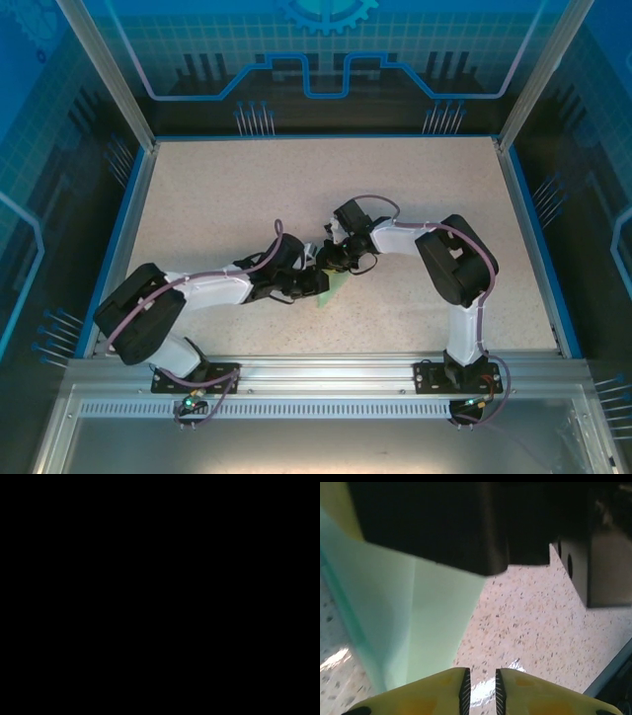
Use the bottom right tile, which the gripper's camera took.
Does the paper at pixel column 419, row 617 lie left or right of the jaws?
Left, judging by the image.

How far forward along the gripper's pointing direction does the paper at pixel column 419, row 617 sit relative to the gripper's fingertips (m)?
Roughly 0.04 meters.

